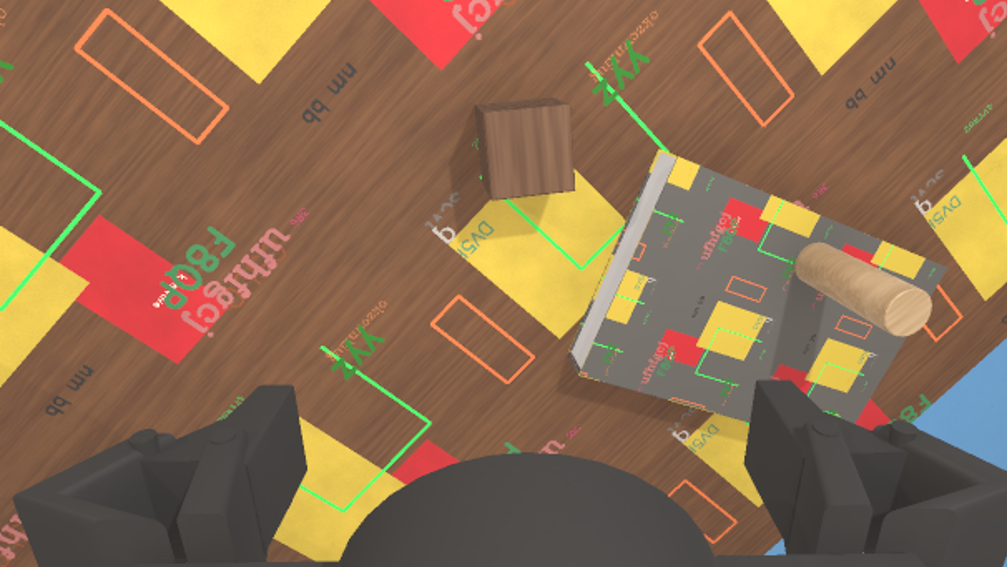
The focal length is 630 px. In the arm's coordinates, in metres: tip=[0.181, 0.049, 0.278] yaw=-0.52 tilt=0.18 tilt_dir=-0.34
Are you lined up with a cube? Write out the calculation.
Cube: pixel (525, 148)
Where the gripper would land: (453, 195)
Offset right in the picture ≈ 0.035 m
Offset up in the picture ≈ 0.034 m
Picture right, in the arm's axes = (cos(yaw), sin(yaw)) = (cos(-0.52), sin(-0.52)) = (0.868, -0.497)
Picture up, in the arm's axes = (-sin(yaw), cos(yaw)) = (0.497, 0.868)
Move = offset right * picture right + offset up * picture up = 0.035 * (0.868, -0.497) + 0.034 * (0.497, 0.868) = (0.047, 0.012) m
Goal = tip + move = (0.181, 0.049) + (0.047, 0.012) = (0.228, 0.061) m
Length of the move = sqrt(0.047^2 + 0.012^2) = 0.049 m
Lined up (within 0.02 m)? 0.049 >= 0.02, so no
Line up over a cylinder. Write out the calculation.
Cylinder: pixel (864, 290)
Where the gripper would land: (453, 195)
Offset right in the picture ≈ 0.208 m
Offset up in the picture ≈ -0.040 m
Picture right, in the arm's axes = (cos(yaw), sin(yaw)) = (cos(-0.52), sin(-0.52)) = (0.868, -0.497)
Picture up, in the arm's axes = (-sin(yaw), cos(yaw)) = (0.497, 0.868)
Move = offset right * picture right + offset up * picture up = 0.208 * (0.868, -0.497) + (-0.040) * (0.497, 0.868) = (0.161, -0.138) m
Goal = tip + move = (0.181, 0.049) + (0.161, -0.138) = (0.342, -0.089) m
Length of the move = sqrt(0.161^2 + (-0.138)^2) = 0.212 m
Already lined up (within 0.02 m)? 0.212 >= 0.02, so no
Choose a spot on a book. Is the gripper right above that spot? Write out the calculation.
Book: pixel (733, 300)
Where the gripper would land: (453, 195)
Offset right in the picture ≈ 0.169 m
Offset up in the picture ≈ -0.067 m
Picture right, in the arm's axes = (cos(yaw), sin(yaw)) = (cos(-0.52), sin(-0.52)) = (0.868, -0.497)
Picture up, in the arm's axes = (-sin(yaw), cos(yaw)) = (0.497, 0.868)
Move = offset right * picture right + offset up * picture up = 0.169 * (0.868, -0.497) + (-0.067) * (0.497, 0.868) = (0.113, -0.142) m
Goal = tip + move = (0.181, 0.049) + (0.113, -0.142) = (0.294, -0.093) m
Length of the move = sqrt(0.113^2 + (-0.142)^2) = 0.181 m
Lined up (within 0.02 m)? 0.181 >= 0.02, so no
